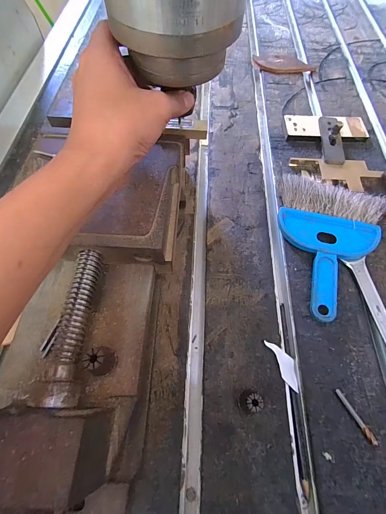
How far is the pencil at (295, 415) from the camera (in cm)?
27.9
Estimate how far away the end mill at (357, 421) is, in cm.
25.6
